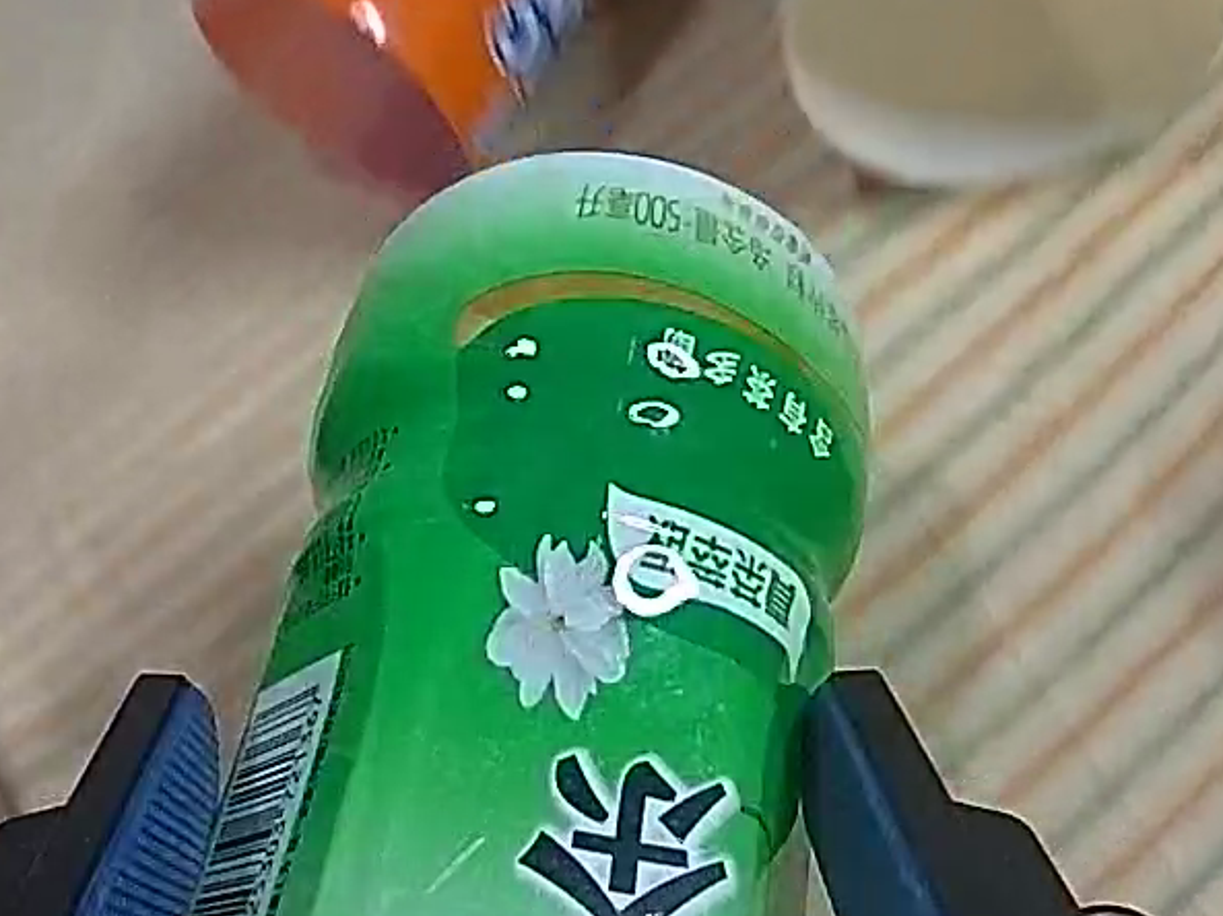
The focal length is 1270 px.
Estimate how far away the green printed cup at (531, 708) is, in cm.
11.5
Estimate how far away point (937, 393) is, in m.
0.191
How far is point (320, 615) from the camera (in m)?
0.116
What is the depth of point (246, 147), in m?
0.280
